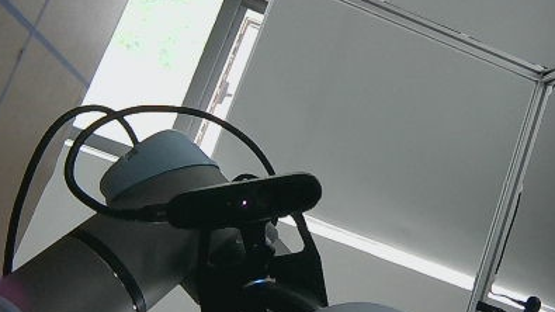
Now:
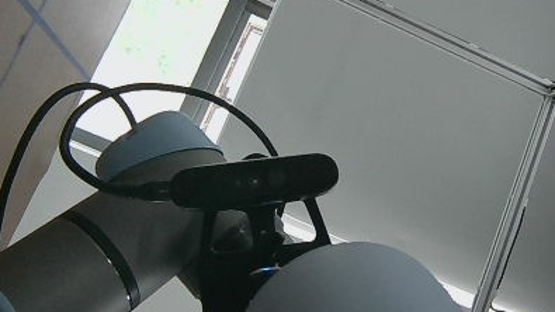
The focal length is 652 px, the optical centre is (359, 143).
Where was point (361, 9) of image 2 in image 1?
[352, 4]
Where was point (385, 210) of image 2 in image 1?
[387, 197]
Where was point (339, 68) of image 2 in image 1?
[336, 59]
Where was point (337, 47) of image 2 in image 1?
[334, 38]
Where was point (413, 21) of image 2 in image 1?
[404, 14]
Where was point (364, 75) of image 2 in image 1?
[362, 65]
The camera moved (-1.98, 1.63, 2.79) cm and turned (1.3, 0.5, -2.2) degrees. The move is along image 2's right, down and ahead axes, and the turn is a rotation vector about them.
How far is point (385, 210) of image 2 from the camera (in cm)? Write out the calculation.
Same point in image 1: (387, 197)
Lens distortion: small
Without the rotation = (387, 197) rotated by (-1.3, -0.5, 2.2) degrees = (379, 213)
Shift in x = 379 - 385 = -6 px, too small to triangulate
Depth: about 254.1 cm
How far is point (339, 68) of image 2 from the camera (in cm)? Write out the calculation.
Same point in image 1: (336, 59)
Lens distortion: small
Without the rotation = (336, 59) rotated by (-1.3, -0.5, 2.2) degrees = (333, 73)
Shift in x = 333 - 339 = -6 px, too small to triangulate
Depth: about 254.1 cm
